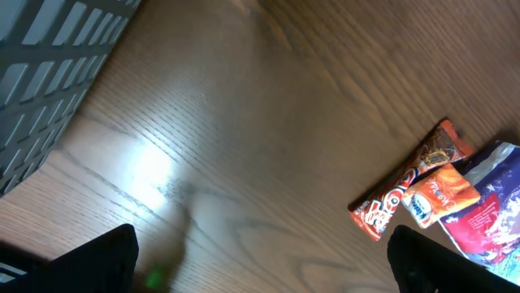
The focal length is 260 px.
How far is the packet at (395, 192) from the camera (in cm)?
33.4
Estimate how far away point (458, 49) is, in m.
0.32
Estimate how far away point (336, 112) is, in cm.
32.1
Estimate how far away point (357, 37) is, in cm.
29.8
